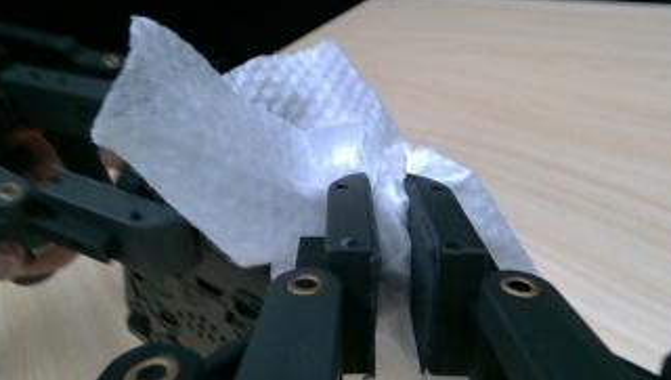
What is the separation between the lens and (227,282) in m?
0.136

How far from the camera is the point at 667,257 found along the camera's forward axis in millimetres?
206

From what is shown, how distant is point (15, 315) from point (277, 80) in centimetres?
27.8

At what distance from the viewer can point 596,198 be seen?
0.241 metres

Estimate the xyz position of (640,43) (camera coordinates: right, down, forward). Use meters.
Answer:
(0.233, -0.112, 0.341)

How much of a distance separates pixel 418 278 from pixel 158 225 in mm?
66

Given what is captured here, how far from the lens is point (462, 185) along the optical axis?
10.8cm

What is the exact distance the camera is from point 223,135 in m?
0.090

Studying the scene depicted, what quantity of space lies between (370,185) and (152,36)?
53 mm

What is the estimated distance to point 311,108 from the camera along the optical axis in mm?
126

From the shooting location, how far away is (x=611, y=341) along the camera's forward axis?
185 millimetres

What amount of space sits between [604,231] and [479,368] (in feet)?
0.617

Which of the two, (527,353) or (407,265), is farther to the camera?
(407,265)

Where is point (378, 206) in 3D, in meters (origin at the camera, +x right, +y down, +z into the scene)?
(0.009, 0.004, 0.099)

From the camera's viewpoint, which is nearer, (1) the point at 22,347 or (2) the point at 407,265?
(2) the point at 407,265

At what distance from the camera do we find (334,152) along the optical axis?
0.358 ft

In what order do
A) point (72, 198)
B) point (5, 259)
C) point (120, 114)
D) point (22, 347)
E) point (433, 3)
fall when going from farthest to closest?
1. point (433, 3)
2. point (22, 347)
3. point (5, 259)
4. point (72, 198)
5. point (120, 114)

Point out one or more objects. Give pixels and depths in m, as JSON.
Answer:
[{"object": "bunched wipe", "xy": [242, 150], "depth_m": 0.092}, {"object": "car", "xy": [193, 305], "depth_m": 0.153}]
